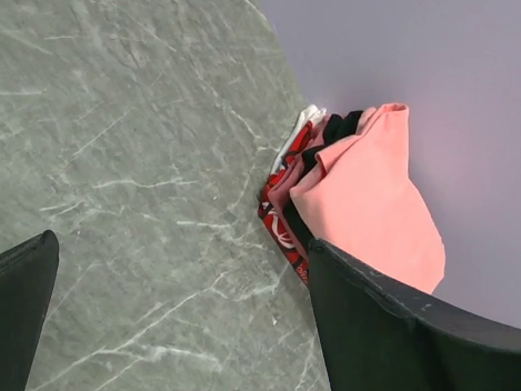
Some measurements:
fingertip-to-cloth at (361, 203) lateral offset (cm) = right 19.9
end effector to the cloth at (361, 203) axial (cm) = 24.6
